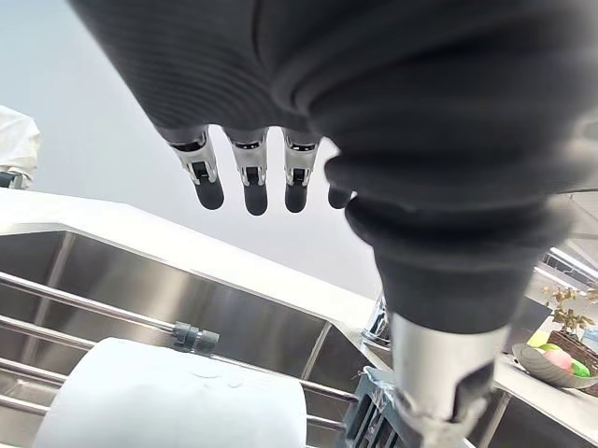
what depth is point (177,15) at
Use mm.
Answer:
51
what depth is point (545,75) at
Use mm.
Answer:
42
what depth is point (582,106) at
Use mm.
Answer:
47
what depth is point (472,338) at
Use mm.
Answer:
72
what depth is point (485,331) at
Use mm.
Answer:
71
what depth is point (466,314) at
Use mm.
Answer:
68
